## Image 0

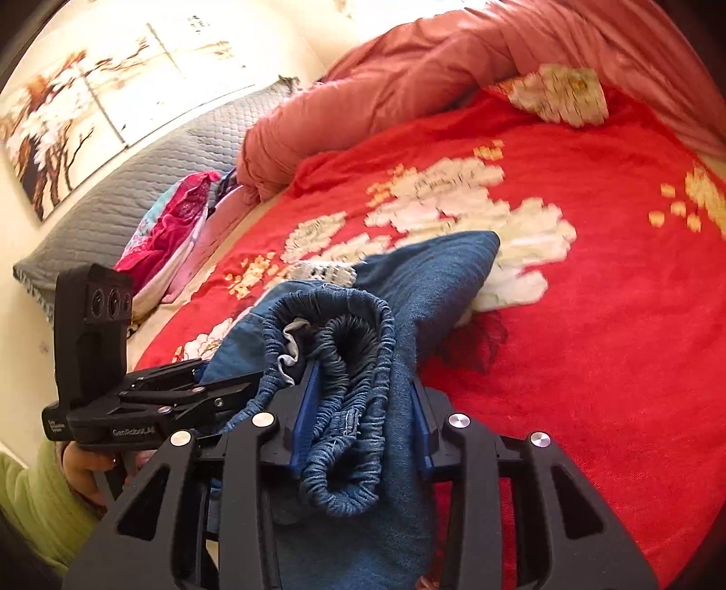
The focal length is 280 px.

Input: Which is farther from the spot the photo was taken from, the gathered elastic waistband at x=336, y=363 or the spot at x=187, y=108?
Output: The spot at x=187, y=108 is more distant.
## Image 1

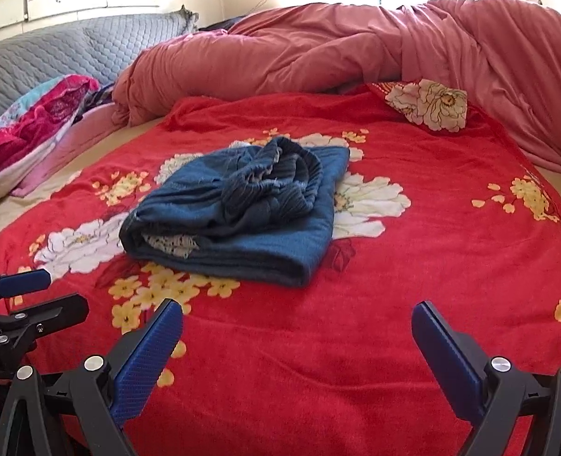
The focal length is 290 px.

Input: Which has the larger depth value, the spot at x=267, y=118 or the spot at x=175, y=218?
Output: Looks like the spot at x=267, y=118.
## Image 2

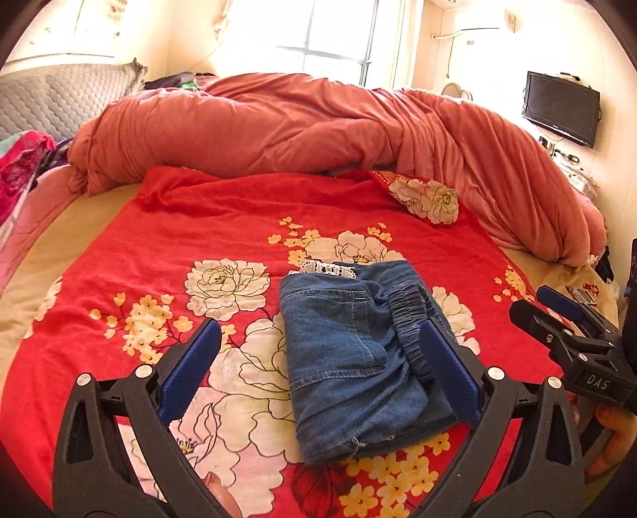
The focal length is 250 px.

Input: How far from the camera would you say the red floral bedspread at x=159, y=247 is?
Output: About 322 mm from the camera.
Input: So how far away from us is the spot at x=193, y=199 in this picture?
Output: 426 mm from the camera.
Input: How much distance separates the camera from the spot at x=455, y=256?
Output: The spot at x=455, y=256 sits about 409 mm away.
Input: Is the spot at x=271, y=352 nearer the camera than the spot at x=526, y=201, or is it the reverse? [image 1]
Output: Going with the spot at x=271, y=352.
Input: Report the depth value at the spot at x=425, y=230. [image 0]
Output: It's roughly 252 mm from the lens.
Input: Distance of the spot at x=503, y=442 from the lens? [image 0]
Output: The camera is 69 mm from the spot at x=503, y=442.
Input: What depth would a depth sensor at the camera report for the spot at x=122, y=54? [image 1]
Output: Approximately 1168 mm.
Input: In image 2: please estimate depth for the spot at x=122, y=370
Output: 163 mm or so.
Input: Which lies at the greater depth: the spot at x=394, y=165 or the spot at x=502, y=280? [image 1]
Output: I think the spot at x=394, y=165.
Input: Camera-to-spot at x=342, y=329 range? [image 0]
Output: It's 121 mm away.
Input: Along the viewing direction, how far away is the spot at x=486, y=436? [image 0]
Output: About 66 mm from the camera.
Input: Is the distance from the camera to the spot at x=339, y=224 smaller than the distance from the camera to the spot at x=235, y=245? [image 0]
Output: Yes
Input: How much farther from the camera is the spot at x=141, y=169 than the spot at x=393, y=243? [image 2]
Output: My estimate is 67 mm.
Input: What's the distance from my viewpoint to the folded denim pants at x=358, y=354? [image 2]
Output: Somewhere near 176 mm.
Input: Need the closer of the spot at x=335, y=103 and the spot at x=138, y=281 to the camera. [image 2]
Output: It's the spot at x=138, y=281.
